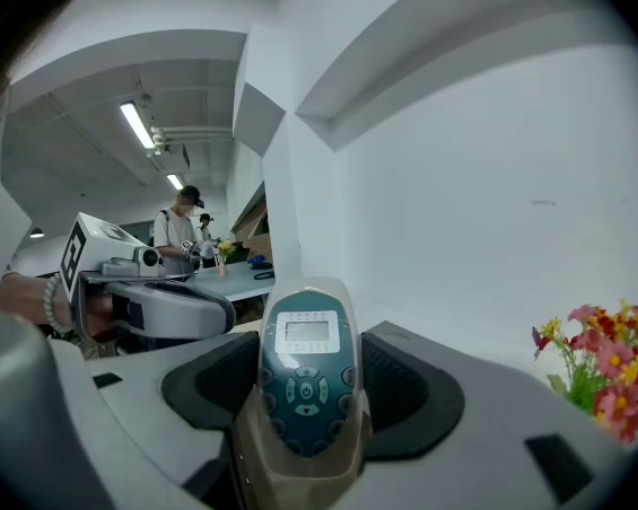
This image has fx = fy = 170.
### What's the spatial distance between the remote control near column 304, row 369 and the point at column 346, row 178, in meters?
It's about 0.632 meters.

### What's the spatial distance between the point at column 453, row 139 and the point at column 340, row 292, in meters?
It's about 0.436 meters.

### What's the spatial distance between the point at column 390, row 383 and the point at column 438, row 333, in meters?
It's about 0.446 meters.

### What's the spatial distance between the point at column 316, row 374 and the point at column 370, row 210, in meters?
It's about 0.525 meters.

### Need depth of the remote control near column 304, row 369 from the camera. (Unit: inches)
Somewhere near 3.0 inches.

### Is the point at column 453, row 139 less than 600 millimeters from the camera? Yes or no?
Yes.

